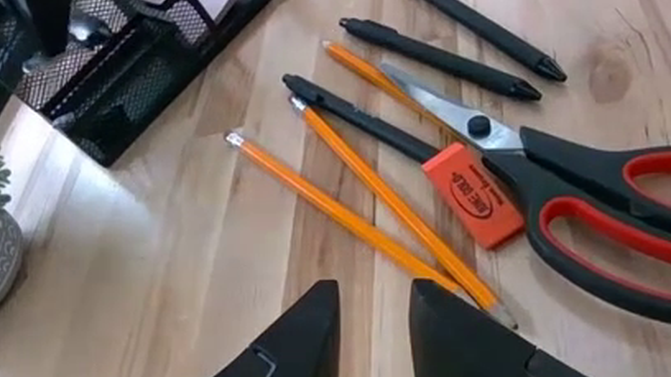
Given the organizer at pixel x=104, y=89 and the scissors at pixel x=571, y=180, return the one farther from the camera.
The organizer.
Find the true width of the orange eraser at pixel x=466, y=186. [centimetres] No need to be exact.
Around 2 cm, I'd say.
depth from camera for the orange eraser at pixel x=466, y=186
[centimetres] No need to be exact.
Looks like 23 cm.
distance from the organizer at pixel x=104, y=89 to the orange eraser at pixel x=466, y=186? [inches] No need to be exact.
Estimated: 10 in.
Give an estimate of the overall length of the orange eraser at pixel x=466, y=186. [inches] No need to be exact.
It's 2 in long.
